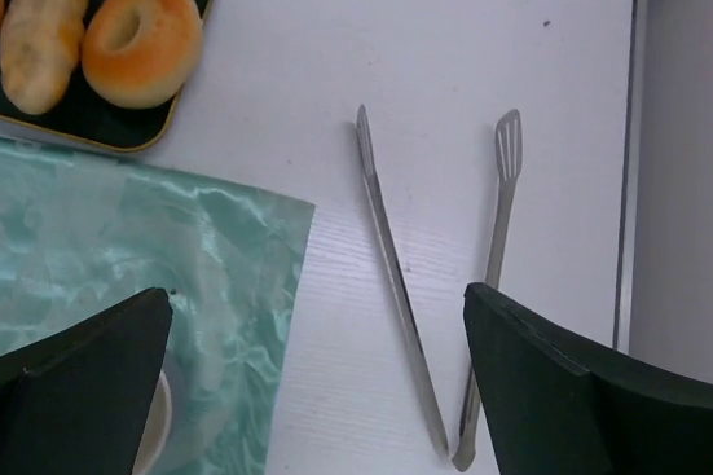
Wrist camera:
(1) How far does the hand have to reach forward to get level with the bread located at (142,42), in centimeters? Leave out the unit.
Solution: 23.0
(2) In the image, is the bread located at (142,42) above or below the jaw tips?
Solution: above
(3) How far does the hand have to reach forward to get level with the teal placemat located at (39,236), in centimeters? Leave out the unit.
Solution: 14.3
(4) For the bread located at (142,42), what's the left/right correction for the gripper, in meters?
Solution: left by 0.120
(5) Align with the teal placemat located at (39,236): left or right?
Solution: left
